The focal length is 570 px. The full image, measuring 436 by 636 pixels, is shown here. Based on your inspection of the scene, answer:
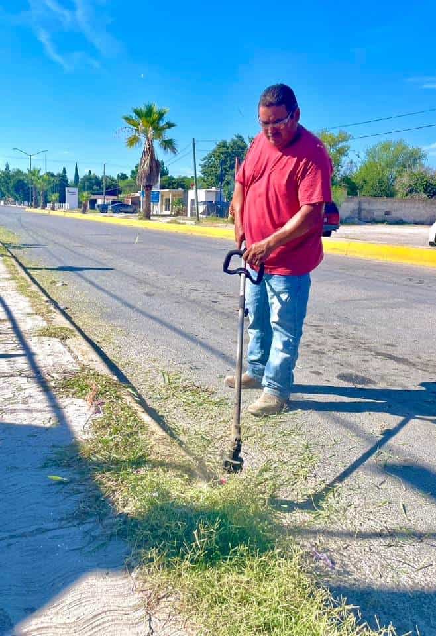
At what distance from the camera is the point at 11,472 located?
261 cm

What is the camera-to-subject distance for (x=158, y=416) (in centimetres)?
345

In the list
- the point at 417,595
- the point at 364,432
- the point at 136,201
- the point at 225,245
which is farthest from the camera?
the point at 136,201

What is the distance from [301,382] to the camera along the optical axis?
420cm

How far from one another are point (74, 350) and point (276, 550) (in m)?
3.06

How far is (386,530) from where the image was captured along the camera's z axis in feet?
7.63

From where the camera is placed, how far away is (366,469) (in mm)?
2855

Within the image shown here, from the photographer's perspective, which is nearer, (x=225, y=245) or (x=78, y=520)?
(x=78, y=520)

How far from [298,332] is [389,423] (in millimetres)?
790

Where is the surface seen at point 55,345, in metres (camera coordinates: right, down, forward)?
(-1.37, 0.23, 4.80)

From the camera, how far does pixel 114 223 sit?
3306 centimetres

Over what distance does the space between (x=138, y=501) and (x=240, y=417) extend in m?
1.23

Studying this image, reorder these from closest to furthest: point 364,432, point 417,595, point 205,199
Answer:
1. point 417,595
2. point 364,432
3. point 205,199

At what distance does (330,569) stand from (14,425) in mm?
1894

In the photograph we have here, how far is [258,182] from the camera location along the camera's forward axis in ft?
11.0

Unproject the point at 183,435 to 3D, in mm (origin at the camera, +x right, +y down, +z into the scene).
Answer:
(-189, 653, 3156)

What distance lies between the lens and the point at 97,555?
2049 mm

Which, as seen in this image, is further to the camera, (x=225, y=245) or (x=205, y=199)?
(x=205, y=199)

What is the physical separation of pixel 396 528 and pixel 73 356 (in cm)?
291

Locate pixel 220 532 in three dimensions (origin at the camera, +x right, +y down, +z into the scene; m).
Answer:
(0.01, 0.78, 2.07)

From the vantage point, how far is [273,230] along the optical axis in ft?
10.9

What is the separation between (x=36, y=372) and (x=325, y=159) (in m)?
2.44

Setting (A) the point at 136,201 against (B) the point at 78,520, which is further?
(A) the point at 136,201
